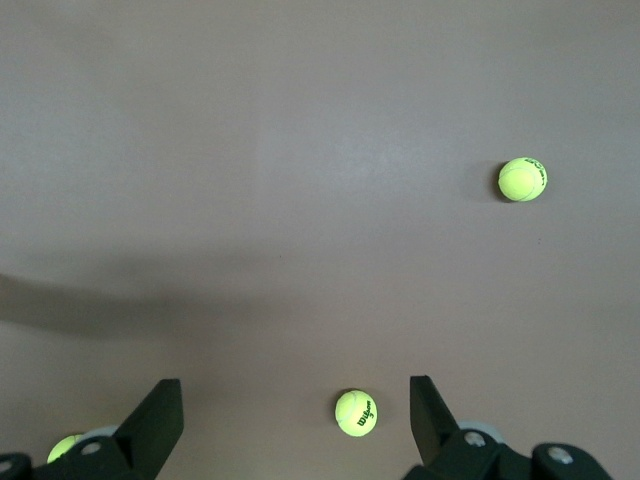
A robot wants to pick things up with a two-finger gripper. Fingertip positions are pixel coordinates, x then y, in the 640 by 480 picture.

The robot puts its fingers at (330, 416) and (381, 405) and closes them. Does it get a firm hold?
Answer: Yes

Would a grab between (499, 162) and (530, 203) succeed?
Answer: Yes

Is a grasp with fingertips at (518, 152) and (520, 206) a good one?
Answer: Yes

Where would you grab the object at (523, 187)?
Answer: [[519, 152], [519, 207]]

